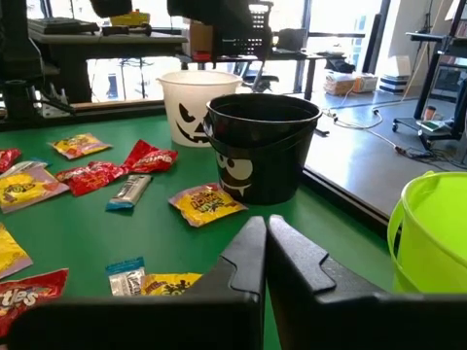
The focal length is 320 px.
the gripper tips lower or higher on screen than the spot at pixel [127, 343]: higher
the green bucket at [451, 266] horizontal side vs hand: right
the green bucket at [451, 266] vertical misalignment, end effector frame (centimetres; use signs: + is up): -4.5
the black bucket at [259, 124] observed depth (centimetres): 34.8
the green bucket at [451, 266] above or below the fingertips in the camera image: below
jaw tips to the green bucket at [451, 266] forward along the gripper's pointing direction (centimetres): 4.0
